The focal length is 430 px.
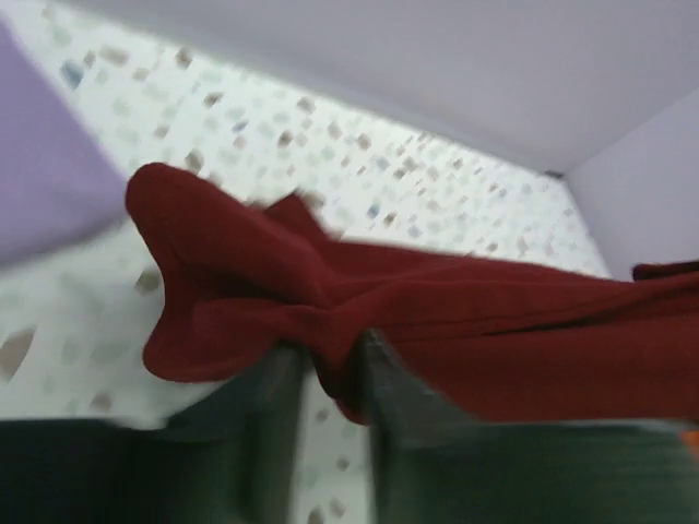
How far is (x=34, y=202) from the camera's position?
0.769 feet

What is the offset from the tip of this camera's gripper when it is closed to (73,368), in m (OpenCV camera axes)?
(-0.146, 0.032, 0.082)

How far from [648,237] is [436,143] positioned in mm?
456

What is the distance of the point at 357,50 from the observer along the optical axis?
0.487 meters

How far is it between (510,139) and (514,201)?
0.411 ft

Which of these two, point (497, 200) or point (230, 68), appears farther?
point (497, 200)

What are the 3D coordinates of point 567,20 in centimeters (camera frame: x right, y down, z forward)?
(25.6, -29.9, 51.2)

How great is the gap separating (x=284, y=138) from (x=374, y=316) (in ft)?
1.033

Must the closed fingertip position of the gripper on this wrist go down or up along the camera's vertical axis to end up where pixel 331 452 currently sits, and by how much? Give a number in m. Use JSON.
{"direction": "down", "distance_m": 0.106}

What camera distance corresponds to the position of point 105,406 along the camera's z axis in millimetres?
231

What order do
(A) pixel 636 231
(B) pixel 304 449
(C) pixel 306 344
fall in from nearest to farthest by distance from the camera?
(C) pixel 306 344 < (B) pixel 304 449 < (A) pixel 636 231

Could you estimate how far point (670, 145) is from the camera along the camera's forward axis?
73.7cm

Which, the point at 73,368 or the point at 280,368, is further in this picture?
the point at 73,368

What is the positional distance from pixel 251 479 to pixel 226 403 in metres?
0.017

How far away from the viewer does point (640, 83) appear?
2.142 ft

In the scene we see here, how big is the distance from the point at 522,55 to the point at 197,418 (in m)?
0.610

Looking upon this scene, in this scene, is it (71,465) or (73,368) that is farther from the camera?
(73,368)

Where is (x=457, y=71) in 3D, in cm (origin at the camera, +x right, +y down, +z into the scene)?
(13.0, -25.2, 54.9)

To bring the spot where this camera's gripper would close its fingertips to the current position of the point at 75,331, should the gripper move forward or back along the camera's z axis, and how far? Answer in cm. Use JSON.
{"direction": "forward", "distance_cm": 9.1}

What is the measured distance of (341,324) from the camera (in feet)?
0.445

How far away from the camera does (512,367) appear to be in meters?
0.149

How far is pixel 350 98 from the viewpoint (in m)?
0.517

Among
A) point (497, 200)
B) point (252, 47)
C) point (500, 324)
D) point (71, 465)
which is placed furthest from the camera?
point (497, 200)

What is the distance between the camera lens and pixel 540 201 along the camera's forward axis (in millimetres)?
721

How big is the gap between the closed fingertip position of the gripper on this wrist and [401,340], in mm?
24

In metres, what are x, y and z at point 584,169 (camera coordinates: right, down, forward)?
(0.459, -0.193, 0.850)

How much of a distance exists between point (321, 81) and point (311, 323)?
0.433m
